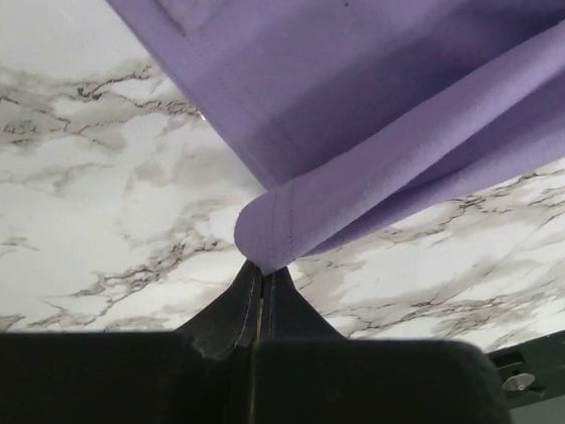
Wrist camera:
the point at (474, 340) distance from viewpoint: 32cm
the point at (553, 348) distance from viewpoint: 34cm
the point at (528, 193) distance from viewpoint: 22cm
